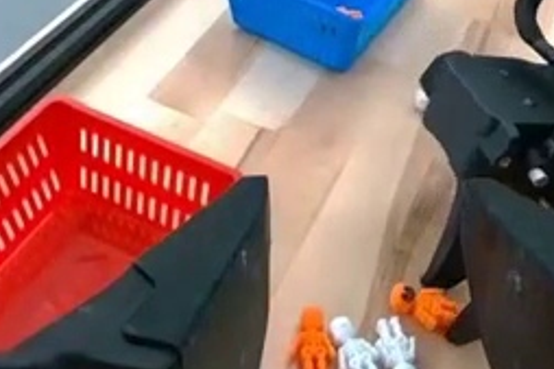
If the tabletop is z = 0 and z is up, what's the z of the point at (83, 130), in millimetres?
48 millimeters
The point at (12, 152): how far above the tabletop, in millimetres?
51 millimeters
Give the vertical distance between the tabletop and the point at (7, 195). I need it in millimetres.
34 millimeters
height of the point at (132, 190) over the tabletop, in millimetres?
24 millimeters
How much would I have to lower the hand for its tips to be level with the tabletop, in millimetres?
232 millimeters
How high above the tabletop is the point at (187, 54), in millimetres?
0 millimeters
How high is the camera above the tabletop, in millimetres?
321 millimeters
